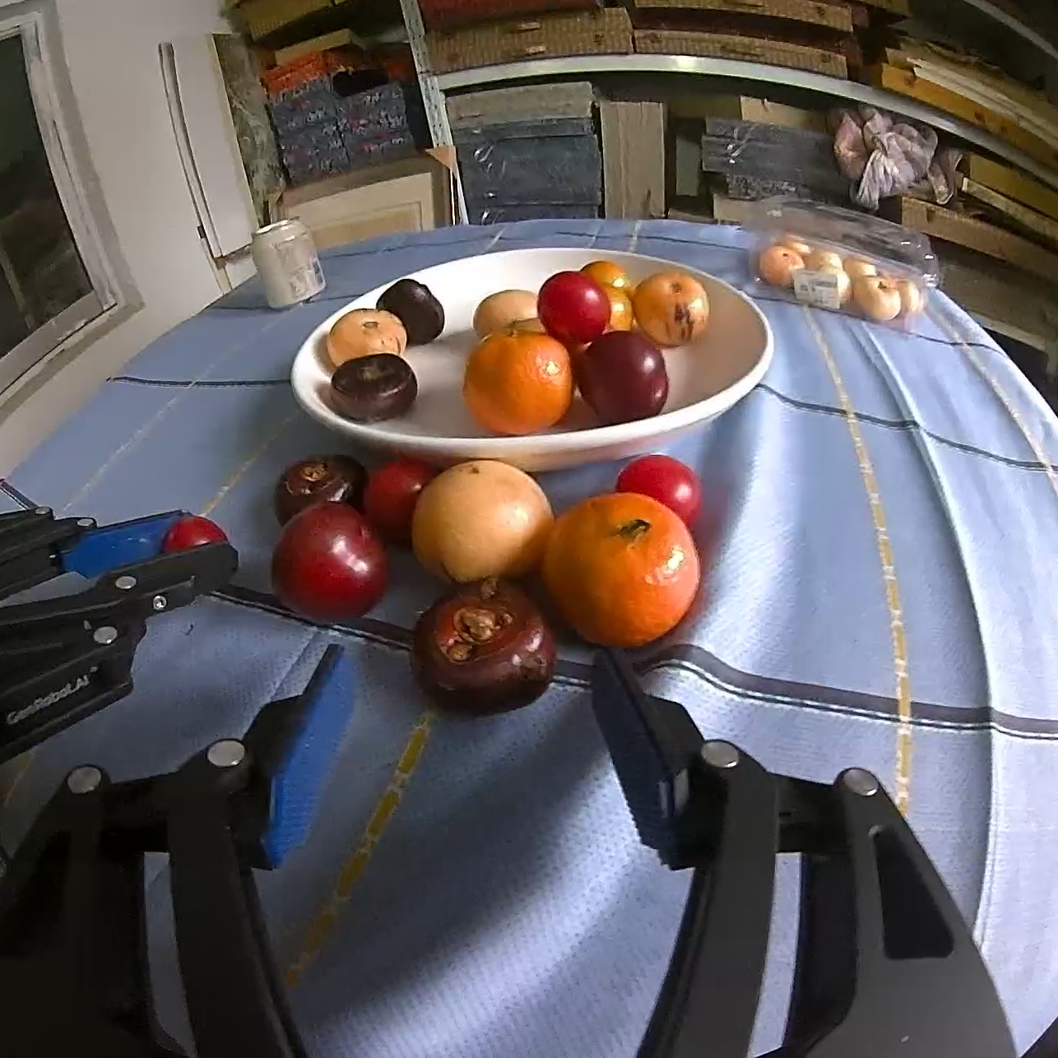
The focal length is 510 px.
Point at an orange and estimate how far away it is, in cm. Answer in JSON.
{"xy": [623, 558], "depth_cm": 12.9}
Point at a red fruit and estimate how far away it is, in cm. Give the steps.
Pixel: (330, 562)
Edges: (329, 503), (329, 619)
Apparent span = 619 − 503 = 116 px
Actual span ≈ 3.8 cm
Depth = focal length × actual span / apparent span = 510 × 3.8 / 116 = 16.7 cm
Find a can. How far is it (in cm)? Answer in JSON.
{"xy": [284, 253], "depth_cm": 42.4}
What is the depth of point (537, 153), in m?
1.058
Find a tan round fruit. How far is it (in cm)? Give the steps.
Pixel: (480, 517)
Edges: (482, 461), (482, 578)
Apparent span = 578 − 461 = 117 px
Actual span ≈ 3.8 cm
Depth = focal length × actual span / apparent span = 510 × 3.8 / 117 = 16.6 cm
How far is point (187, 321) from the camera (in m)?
0.513
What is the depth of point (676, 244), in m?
0.430
